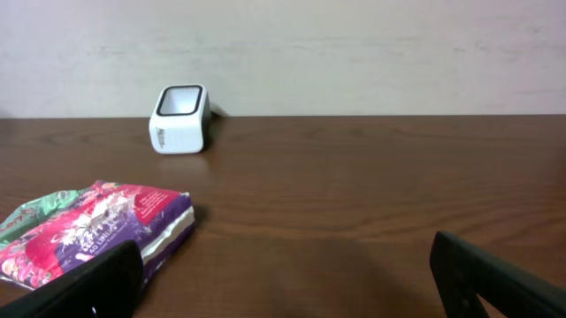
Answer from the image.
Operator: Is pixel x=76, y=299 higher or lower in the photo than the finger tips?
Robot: lower
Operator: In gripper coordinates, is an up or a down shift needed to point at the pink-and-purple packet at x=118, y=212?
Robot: down
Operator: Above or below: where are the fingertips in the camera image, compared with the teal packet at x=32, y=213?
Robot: below
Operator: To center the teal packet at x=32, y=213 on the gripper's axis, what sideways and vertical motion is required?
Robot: left by 26.3 centimeters / down by 10.7 centimeters
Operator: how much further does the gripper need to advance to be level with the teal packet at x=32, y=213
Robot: 17.5 centimeters
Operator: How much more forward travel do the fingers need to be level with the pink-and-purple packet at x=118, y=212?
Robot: 15.6 centimeters
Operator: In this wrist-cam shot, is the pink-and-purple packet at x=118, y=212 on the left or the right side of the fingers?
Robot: left
